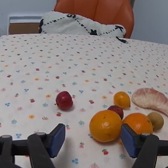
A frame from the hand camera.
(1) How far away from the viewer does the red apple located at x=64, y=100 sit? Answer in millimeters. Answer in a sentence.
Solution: The depth of the red apple located at x=64, y=100 is 211 mm.
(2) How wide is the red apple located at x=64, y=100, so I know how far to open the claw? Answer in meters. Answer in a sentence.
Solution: A grasp on the red apple located at x=64, y=100 requires a jaw opening of about 0.023 m.
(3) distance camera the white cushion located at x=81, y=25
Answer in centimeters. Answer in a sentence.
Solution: From where the picture was taken, the white cushion located at x=81, y=25 is about 80.6 cm away.
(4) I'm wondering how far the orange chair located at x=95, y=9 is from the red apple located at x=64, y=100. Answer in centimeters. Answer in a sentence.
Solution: The direct distance between the red apple located at x=64, y=100 and the orange chair located at x=95, y=9 works out to 86.0 cm.
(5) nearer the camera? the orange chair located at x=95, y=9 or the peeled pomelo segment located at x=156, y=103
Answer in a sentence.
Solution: Weighing the orange chair located at x=95, y=9 against the peeled pomelo segment located at x=156, y=103 for camera distance, the nearer is the peeled pomelo segment.
